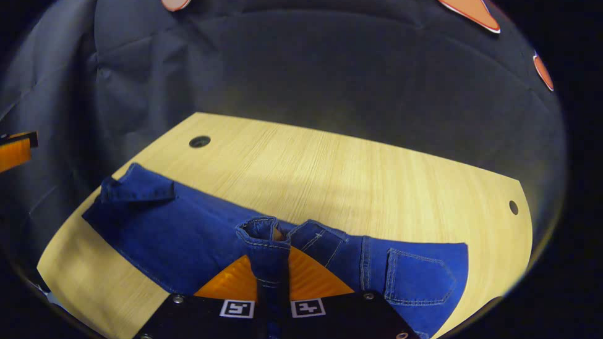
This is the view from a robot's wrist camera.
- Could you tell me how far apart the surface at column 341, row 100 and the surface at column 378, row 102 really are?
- About 8.0 cm, straight-line.
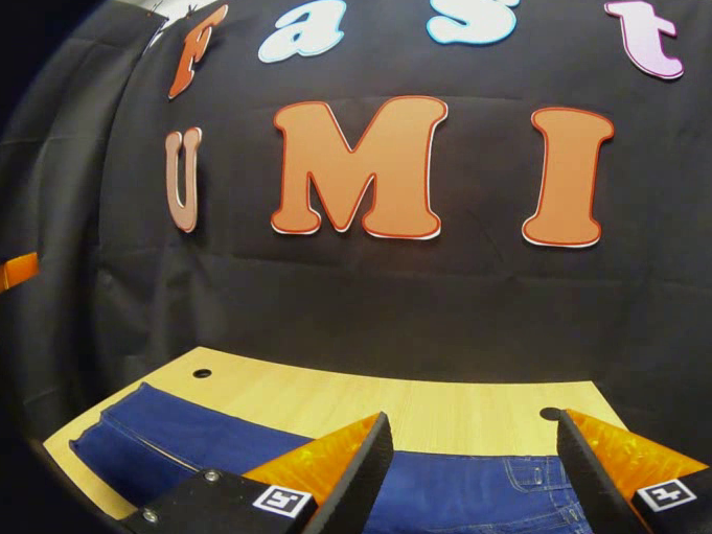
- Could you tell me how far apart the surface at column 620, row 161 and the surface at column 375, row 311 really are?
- About 57.9 cm, straight-line.
